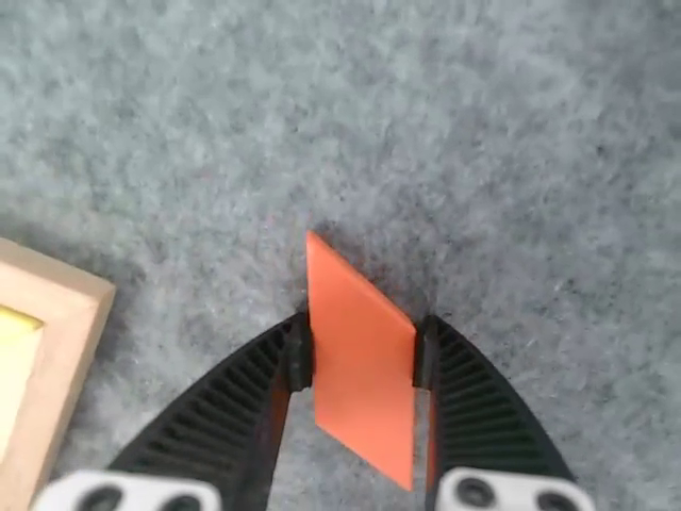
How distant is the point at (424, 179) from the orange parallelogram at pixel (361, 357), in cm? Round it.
I get 5 centimetres.
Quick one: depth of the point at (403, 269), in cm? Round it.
I'd estimate 12 centimetres.
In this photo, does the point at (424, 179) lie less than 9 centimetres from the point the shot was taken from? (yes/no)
No
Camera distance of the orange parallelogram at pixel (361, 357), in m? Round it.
Roughly 0.12 metres.
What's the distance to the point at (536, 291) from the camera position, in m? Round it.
Estimated at 0.12 metres.
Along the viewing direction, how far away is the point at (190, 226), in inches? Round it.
Maybe 5 inches.
